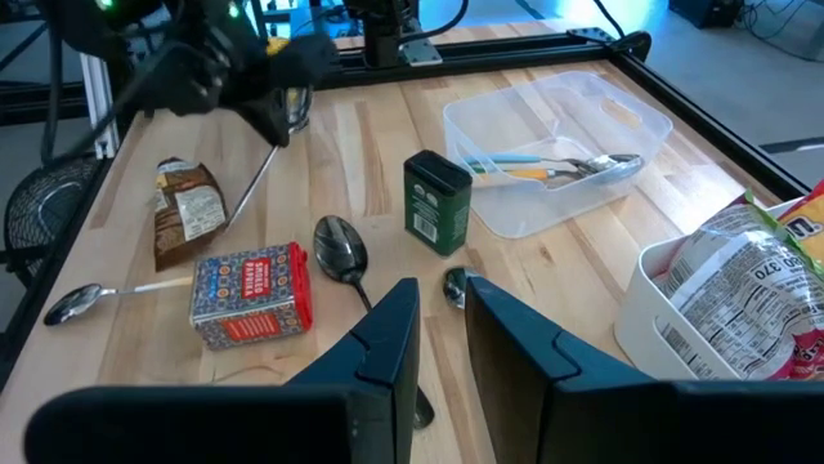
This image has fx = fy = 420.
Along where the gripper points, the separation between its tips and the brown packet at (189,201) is 0.305 m.
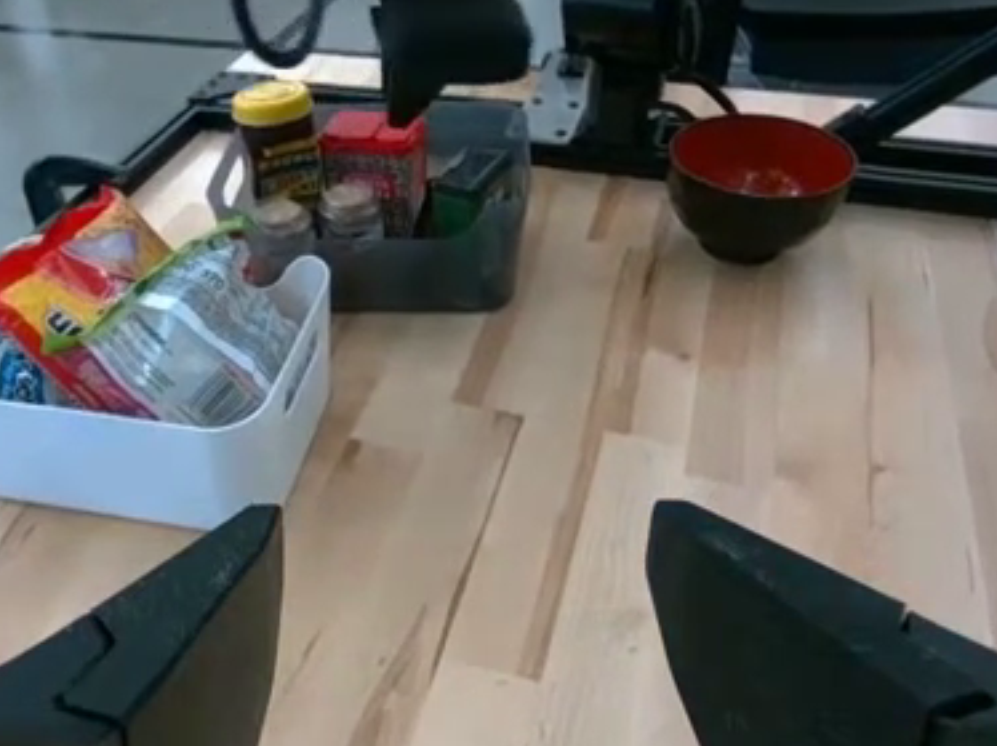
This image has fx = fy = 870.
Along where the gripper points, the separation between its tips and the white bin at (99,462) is 0.274 m.
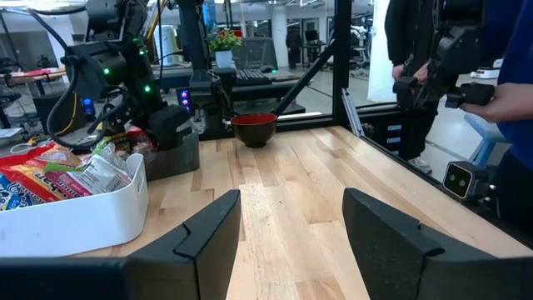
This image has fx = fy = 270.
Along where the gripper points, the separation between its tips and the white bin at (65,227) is 0.179 m.
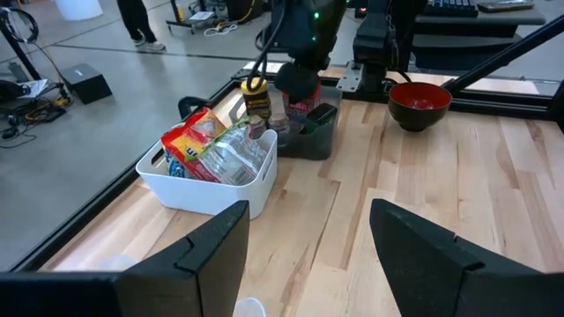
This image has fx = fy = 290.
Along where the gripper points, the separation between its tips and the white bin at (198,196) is 0.278 m.
